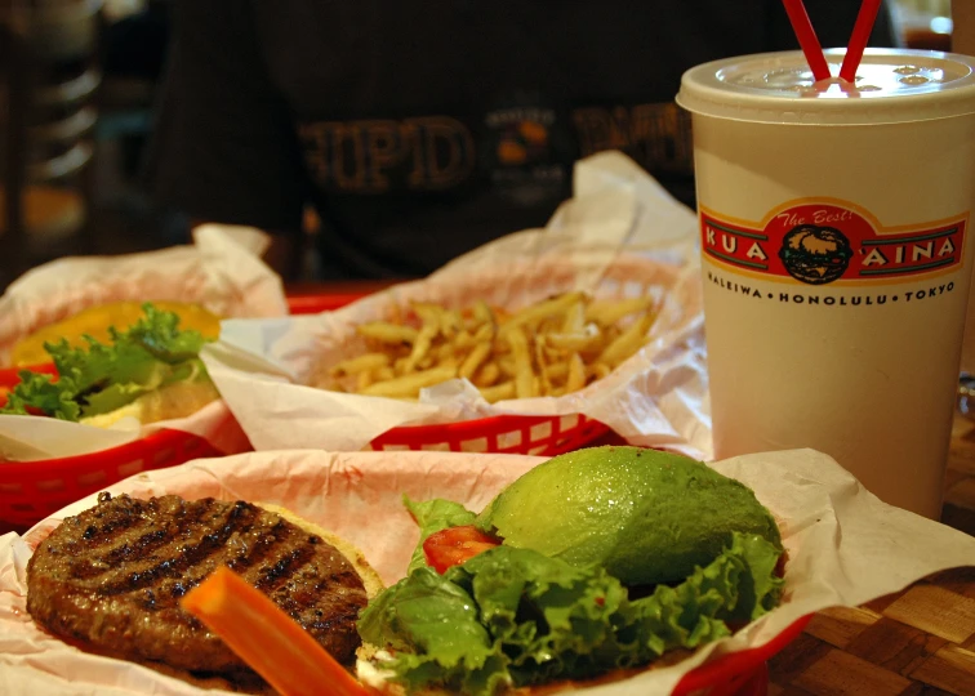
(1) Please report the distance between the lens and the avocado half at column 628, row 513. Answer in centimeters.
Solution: 51.1
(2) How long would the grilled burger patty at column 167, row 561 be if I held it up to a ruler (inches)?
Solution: 4.4
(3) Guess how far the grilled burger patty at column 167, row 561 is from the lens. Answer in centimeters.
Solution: 55.2
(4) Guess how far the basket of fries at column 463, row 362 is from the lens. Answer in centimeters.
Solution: 72.0
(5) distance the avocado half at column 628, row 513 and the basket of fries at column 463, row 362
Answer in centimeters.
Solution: 22.0
